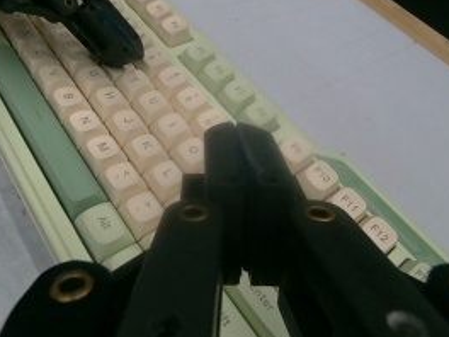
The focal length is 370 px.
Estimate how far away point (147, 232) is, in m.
0.158
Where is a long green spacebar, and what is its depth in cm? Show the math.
Location: (72, 179)
Edge pixels: (25, 136), (56, 119)
Apparent size = sqrt((56 - 25)^2 + (136 - 119)^2) = 35 px
Actual size: about 1.7 cm
Distance = focal length * actual size / apparent size = 370 * 1.7 / 35 = 18.0 cm
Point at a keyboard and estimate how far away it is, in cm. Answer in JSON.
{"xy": [96, 128], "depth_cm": 18.5}
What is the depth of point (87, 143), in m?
0.178
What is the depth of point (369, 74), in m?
0.324
